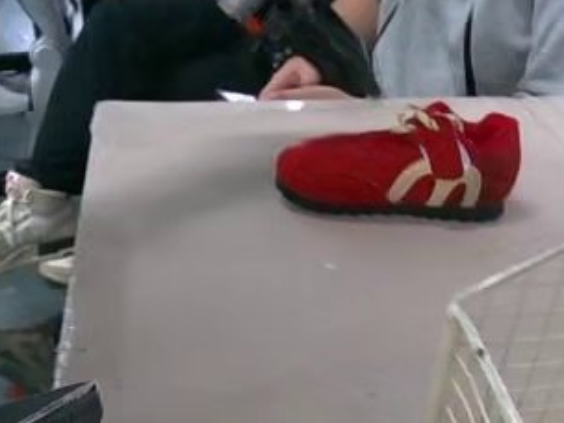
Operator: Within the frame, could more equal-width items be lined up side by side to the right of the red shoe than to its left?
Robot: no
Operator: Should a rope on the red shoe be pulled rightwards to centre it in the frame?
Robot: no
